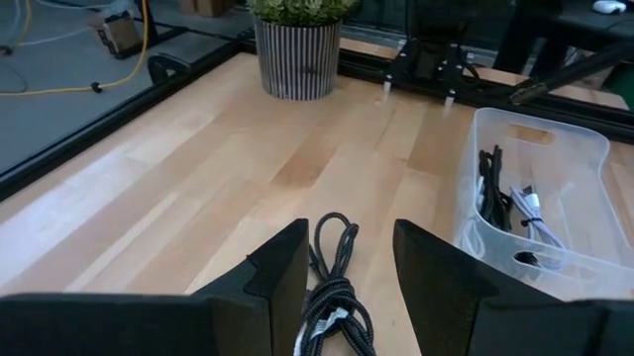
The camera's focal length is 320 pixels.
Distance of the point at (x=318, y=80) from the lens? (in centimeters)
51.2
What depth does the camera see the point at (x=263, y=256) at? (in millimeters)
77
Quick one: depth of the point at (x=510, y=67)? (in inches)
34.8
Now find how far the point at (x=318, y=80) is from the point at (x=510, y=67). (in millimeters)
670
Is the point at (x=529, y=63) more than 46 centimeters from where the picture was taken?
Yep.
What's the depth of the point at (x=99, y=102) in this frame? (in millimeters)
2328
